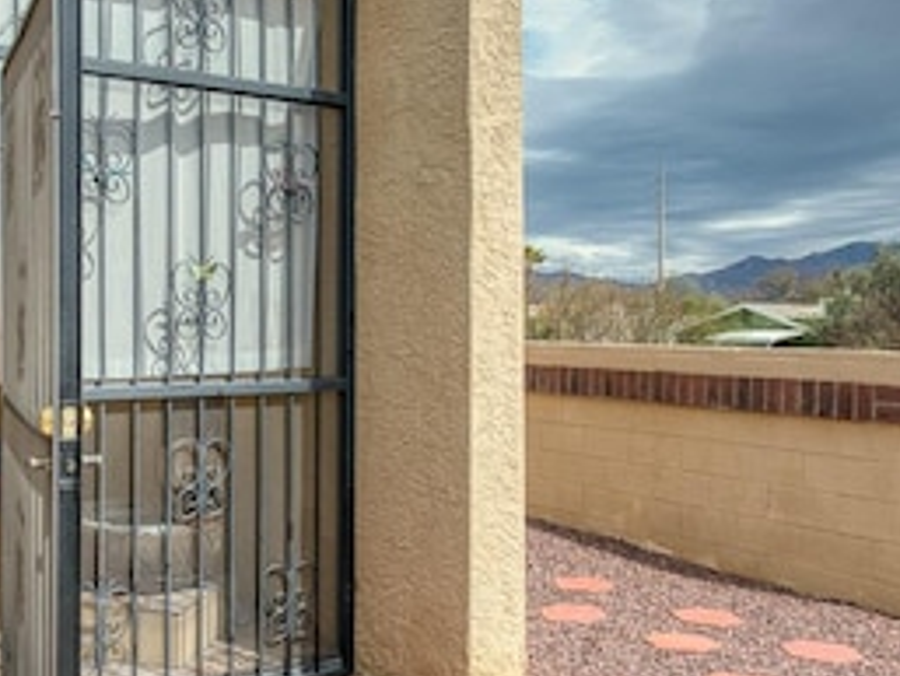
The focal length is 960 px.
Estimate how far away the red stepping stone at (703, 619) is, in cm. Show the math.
Opposite edges: (673, 612), (742, 622)
Actual span ≈ 38.9 cm
Span in the image = √((742 - 673)² + (622 - 612)²) = 70 px
Distance from the camera = focal length · actual span / span in the image = 960 · 38.9 / 70 = 533.5 cm
